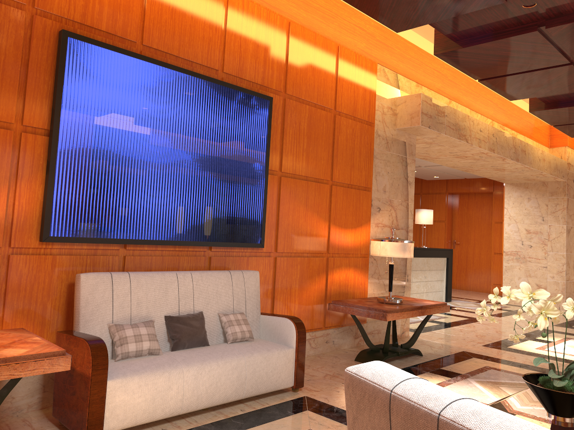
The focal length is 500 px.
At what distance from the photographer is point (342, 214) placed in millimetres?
5636

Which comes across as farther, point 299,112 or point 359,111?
point 359,111

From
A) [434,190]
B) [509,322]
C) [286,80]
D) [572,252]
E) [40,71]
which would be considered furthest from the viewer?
[434,190]

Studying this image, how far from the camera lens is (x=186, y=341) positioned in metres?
3.59

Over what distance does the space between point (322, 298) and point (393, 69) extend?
10.3 ft

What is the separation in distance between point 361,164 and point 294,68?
1486 millimetres

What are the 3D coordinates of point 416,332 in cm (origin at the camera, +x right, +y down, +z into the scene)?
(142, 151, 546)

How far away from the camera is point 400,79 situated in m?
6.63

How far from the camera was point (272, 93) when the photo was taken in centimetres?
488

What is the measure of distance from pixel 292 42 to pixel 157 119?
73.4 inches

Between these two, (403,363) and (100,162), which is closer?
(100,162)

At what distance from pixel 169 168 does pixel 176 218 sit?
401 mm

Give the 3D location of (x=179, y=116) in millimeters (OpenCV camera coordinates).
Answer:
(-879, -644, 4047)

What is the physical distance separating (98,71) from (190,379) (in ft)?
7.37

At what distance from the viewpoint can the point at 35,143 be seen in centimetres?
331

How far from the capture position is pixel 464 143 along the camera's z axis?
726 cm

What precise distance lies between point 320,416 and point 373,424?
8.48ft

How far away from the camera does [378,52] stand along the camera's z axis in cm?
624

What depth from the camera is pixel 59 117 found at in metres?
3.36

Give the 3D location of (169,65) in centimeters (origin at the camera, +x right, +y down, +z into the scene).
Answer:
(-94, -104, 398)

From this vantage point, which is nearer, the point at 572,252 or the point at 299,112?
the point at 299,112

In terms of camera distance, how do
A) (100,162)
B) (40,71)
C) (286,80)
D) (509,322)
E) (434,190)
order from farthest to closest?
(434,190) → (509,322) → (286,80) → (100,162) → (40,71)

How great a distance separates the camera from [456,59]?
5.44 metres
